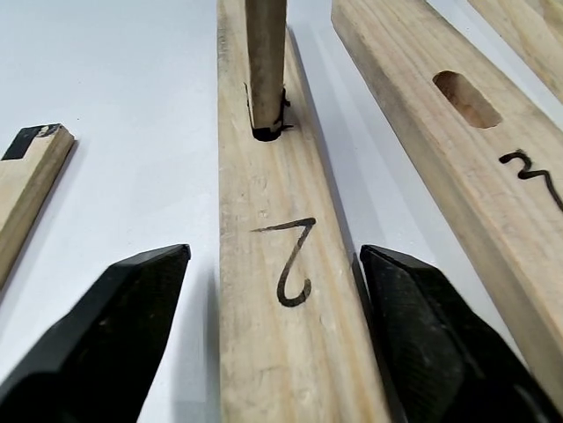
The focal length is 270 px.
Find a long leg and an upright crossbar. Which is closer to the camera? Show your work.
Long leg: pixel (422, 98), depth ≈ 12.1 cm
Upright crossbar: pixel (265, 45), depth ≈ 7.9 cm
Depths: 7.9 < 12.1
Closer: upright crossbar
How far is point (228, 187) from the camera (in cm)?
9.5
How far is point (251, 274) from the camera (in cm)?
8.6
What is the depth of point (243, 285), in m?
0.085
